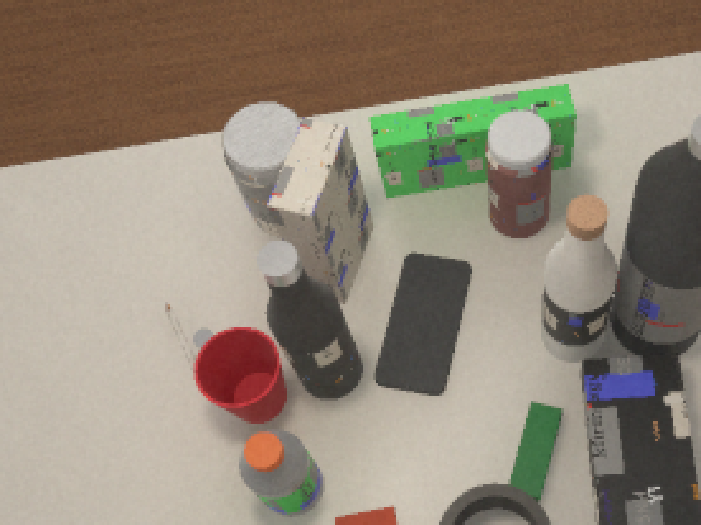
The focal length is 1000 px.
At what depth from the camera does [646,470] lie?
0.824m

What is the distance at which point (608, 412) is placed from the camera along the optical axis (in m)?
0.853

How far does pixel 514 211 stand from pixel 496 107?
0.331ft

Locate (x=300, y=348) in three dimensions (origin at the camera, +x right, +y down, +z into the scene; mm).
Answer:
(-40, 71, 826)

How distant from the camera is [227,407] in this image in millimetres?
865

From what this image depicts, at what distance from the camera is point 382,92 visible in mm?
2051

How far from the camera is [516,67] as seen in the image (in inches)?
80.02

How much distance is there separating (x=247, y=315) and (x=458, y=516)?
0.979 feet

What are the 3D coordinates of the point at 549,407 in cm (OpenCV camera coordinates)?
(18.0, 13.1, 88.6)

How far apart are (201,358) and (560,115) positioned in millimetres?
397

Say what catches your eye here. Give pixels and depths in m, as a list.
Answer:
- phone (422, 325): 0.950 m
- bottle (308, 325): 0.804 m
- jar (519, 173): 0.877 m

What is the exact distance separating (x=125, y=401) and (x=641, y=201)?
523 mm

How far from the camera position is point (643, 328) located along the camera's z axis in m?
0.855

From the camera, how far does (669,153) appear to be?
69.9cm

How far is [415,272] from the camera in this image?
97.7 cm
